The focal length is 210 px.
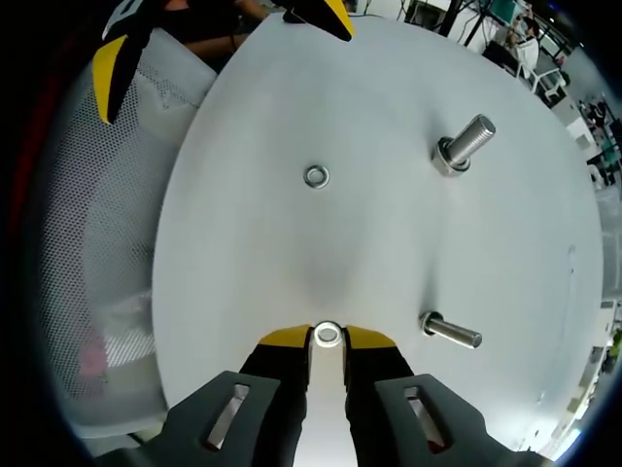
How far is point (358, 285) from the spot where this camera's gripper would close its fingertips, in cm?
3.9

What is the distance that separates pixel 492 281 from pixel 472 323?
43mm

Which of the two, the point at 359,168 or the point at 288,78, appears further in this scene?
the point at 288,78

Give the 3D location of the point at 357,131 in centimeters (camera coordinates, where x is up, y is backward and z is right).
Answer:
(9.1, -15.9, 3.3)

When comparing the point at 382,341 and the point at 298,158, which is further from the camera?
the point at 298,158

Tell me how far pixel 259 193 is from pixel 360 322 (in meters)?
0.12

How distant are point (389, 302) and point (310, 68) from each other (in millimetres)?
248

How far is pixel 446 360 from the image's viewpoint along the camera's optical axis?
126 millimetres

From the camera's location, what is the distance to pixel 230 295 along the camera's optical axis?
5.47 inches

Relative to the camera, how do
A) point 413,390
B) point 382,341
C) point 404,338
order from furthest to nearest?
point 404,338
point 382,341
point 413,390

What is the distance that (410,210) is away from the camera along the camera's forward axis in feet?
0.48

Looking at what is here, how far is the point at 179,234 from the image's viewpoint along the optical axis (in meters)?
0.15

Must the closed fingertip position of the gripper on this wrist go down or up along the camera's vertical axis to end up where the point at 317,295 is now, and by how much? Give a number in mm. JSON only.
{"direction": "up", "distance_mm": 22}

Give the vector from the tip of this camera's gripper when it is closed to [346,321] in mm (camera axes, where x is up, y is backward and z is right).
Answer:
(3, -9, 16)

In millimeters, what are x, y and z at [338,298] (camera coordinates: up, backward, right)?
(-42, -138, 14)

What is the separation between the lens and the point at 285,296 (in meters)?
0.14

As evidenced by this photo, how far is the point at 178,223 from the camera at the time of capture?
150mm

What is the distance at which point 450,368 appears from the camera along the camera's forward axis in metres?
0.12

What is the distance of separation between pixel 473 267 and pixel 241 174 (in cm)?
21.0

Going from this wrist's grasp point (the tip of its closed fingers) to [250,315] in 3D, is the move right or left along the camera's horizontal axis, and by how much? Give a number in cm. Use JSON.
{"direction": "left", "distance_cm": 5.3}

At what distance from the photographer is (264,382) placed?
5.7cm

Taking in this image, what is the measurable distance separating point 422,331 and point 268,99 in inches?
9.71

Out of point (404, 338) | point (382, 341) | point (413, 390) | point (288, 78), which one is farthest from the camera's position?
point (288, 78)

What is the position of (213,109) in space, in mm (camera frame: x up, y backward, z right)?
(138, -171, -113)

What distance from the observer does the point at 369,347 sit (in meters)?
0.08

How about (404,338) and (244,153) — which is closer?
(404,338)

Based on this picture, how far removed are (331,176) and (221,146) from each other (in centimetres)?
10.6
